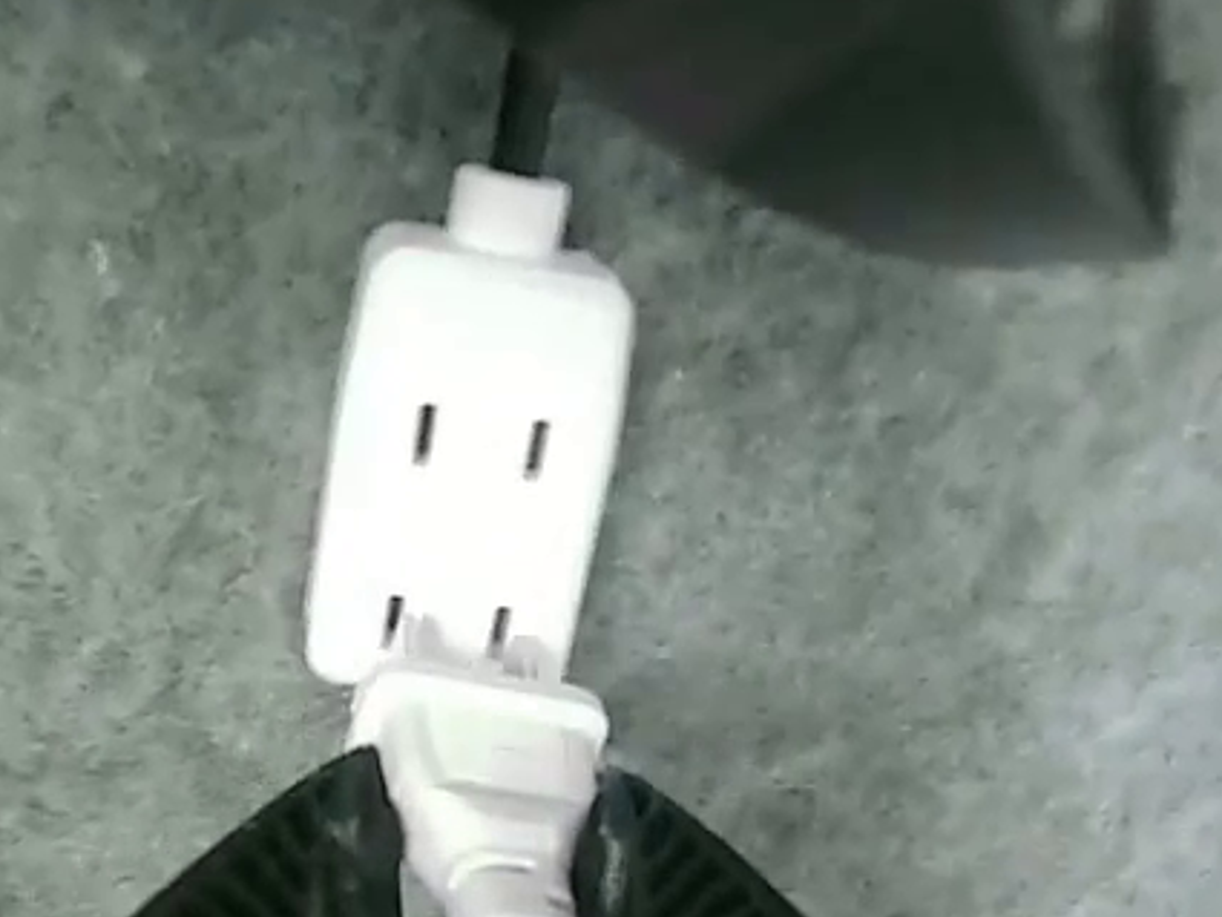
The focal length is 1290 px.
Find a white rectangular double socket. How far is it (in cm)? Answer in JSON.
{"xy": [490, 334], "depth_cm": 13.2}
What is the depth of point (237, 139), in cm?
13.9
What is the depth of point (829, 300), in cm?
15.5
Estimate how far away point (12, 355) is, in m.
0.146
